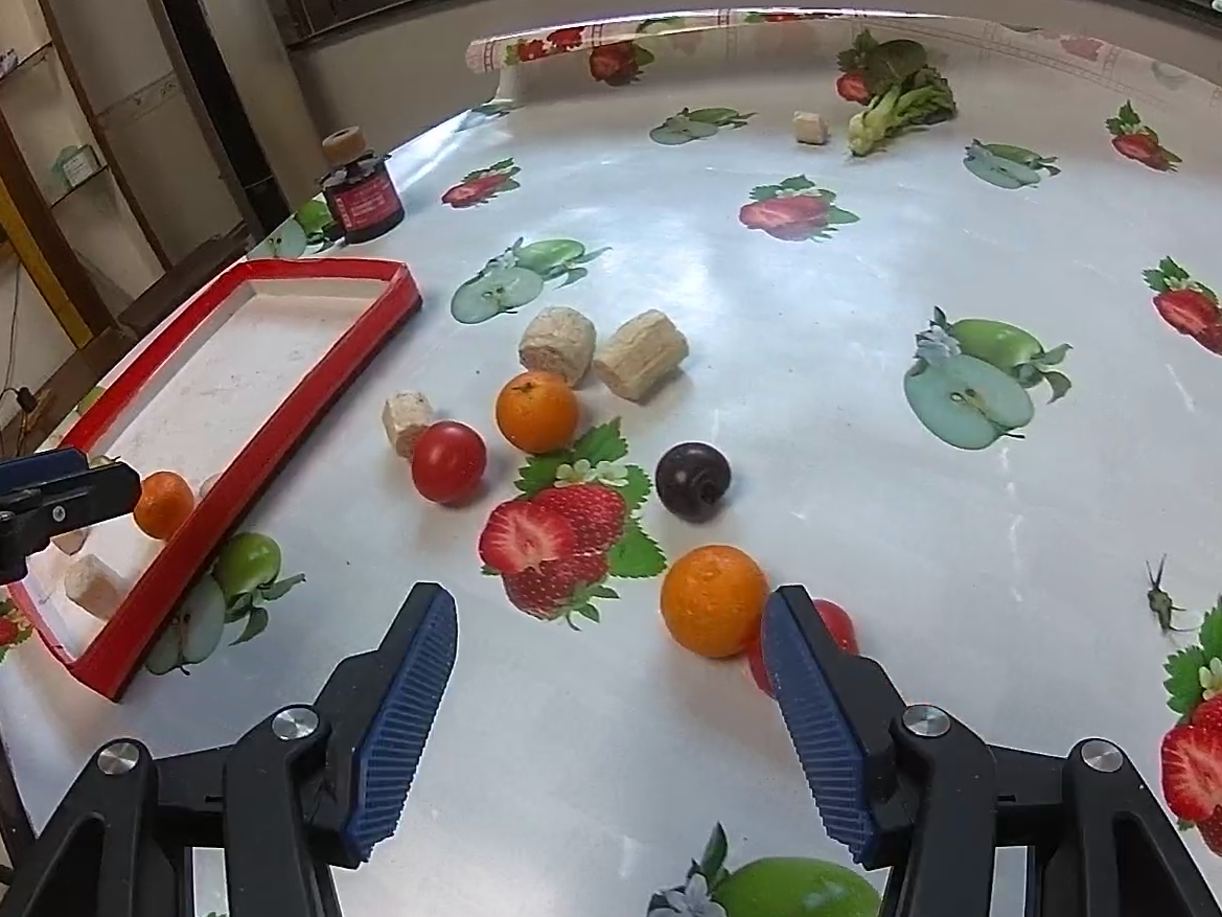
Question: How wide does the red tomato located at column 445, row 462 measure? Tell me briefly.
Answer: I'd put it at 3.0 cm.

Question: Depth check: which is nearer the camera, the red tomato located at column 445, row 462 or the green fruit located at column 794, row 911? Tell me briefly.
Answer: The green fruit is nearer the lens.

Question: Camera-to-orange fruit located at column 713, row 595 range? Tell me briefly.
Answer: 18.3 cm or so.

